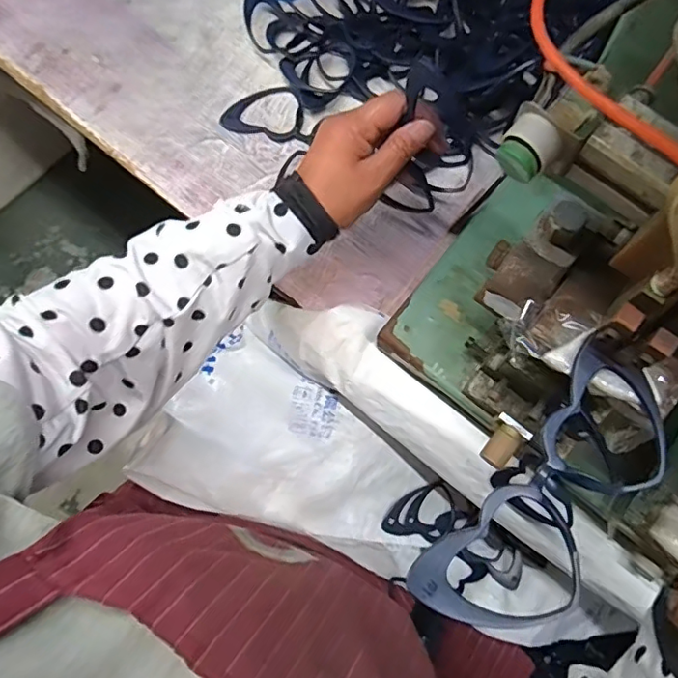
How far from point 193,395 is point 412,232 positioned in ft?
0.861

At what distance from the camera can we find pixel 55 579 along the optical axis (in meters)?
0.246

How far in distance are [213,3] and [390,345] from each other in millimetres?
397

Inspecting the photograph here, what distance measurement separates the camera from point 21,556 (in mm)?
246

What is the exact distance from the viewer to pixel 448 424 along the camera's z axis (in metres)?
0.446

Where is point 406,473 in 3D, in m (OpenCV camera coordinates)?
(0.069, 0.134, 0.558)

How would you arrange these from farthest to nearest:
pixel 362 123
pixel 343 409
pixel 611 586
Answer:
pixel 343 409 → pixel 611 586 → pixel 362 123

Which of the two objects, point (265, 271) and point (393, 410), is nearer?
point (265, 271)

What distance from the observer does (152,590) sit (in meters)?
0.255

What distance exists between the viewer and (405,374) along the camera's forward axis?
45.1 cm

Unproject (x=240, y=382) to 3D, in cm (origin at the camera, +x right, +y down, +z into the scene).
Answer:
(-9.2, 4.1, 54.9)

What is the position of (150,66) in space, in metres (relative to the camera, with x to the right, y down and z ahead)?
(-0.178, -0.262, 0.542)

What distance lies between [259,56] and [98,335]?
33.4cm

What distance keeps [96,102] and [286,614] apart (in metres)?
0.482

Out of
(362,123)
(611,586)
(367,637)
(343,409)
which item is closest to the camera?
(367,637)

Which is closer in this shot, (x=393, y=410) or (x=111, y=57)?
(x=393, y=410)

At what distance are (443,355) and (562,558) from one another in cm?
18.5

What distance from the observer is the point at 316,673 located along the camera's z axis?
272 millimetres

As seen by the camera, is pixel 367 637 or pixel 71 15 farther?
pixel 71 15

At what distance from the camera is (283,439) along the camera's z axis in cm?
52.5

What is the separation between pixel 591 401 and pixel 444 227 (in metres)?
0.218

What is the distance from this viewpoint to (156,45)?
547mm

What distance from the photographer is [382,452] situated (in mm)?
541
